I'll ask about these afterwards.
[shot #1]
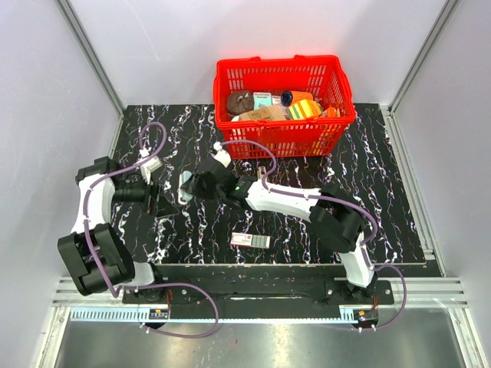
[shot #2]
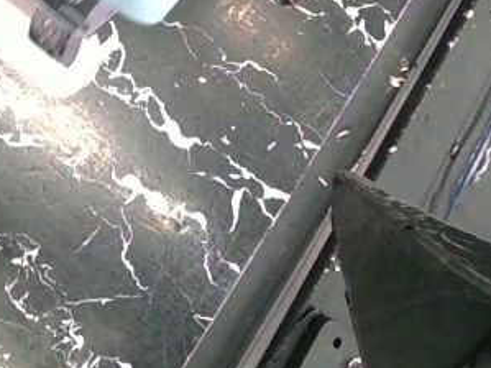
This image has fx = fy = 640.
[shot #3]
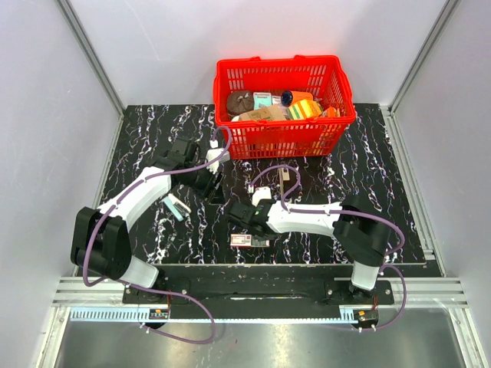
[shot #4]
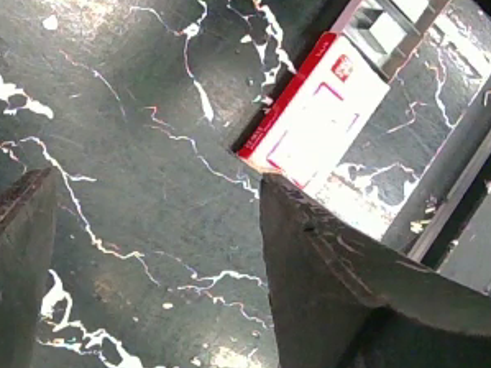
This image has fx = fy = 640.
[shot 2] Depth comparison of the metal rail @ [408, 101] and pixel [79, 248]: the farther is the metal rail @ [408, 101].
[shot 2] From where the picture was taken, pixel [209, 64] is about 32 cm away.
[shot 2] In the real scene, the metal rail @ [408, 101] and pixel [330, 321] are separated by 14 cm, point to point.
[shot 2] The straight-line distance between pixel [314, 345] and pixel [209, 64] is 16 cm.
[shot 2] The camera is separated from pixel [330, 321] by 37 cm.
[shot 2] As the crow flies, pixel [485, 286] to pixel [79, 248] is 23 cm.
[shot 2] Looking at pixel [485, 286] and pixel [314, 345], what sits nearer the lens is pixel [485, 286].
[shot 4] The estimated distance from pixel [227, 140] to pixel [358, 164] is 7 cm.
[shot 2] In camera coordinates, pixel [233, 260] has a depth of 34 cm.
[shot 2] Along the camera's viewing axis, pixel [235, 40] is 33 cm out.
